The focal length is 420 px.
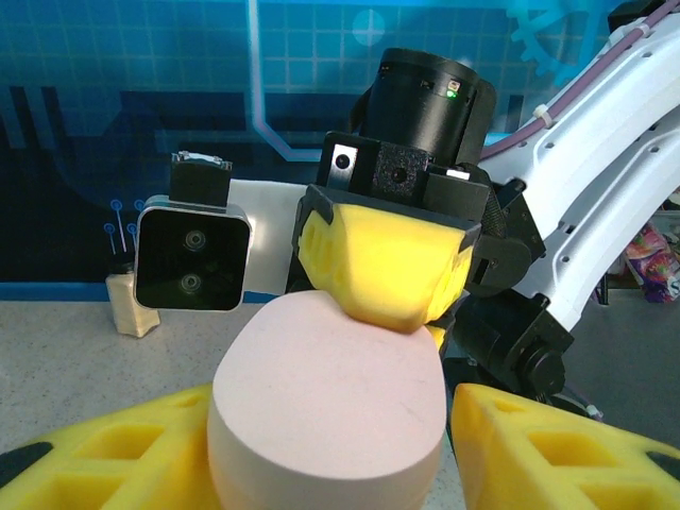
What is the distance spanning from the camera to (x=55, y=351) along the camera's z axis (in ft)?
1.666

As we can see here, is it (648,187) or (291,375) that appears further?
(648,187)

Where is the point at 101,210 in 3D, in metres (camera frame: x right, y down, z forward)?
(-0.373, -0.068, 0.642)

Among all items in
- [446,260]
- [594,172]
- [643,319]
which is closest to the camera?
[446,260]

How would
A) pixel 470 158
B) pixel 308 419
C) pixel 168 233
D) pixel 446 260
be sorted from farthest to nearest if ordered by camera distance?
pixel 470 158 → pixel 168 233 → pixel 446 260 → pixel 308 419

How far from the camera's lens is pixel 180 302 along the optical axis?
0.529ft

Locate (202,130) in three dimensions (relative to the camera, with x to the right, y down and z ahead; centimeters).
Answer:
(-19.9, -17.9, 59.5)

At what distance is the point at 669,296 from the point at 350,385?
2.429 feet

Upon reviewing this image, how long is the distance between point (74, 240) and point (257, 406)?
2.396ft

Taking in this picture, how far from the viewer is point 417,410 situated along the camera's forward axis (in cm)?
6.6

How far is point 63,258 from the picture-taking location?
67.4 centimetres

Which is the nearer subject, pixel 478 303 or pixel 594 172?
pixel 594 172

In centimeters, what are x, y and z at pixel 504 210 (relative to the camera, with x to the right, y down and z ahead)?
(10.2, -2.7, 25.5)

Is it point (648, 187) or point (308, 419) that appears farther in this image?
point (648, 187)

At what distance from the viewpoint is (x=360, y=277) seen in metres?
0.091

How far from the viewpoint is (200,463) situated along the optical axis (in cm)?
6.7

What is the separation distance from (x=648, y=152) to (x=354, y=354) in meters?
0.352

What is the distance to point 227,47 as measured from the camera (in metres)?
0.553

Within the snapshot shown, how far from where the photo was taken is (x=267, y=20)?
0.541 meters

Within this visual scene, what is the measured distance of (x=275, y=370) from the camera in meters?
0.069

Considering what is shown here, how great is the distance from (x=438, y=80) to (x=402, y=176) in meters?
0.078

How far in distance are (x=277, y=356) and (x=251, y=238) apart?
0.099m

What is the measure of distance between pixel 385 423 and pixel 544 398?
1.072ft
